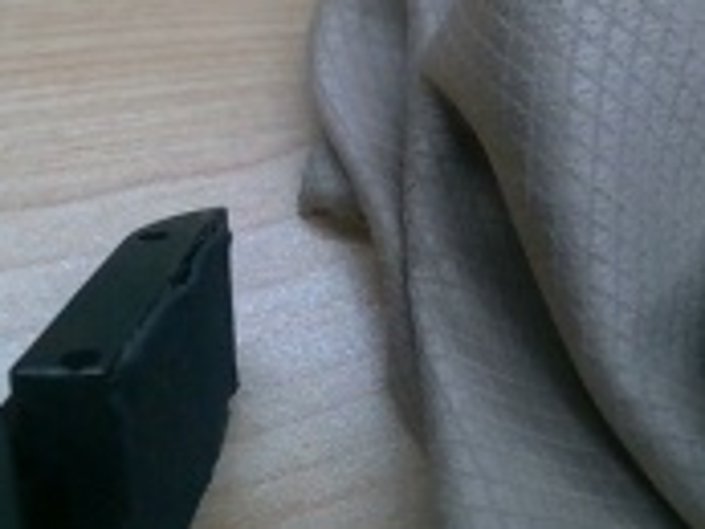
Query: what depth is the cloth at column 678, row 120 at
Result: 0.09 metres
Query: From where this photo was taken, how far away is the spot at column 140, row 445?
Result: 0.07 metres
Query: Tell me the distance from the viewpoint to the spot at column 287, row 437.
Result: 0.11 metres
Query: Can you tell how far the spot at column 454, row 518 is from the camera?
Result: 0.09 metres
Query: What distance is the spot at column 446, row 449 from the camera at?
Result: 0.10 metres
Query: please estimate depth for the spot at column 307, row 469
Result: 0.11 metres
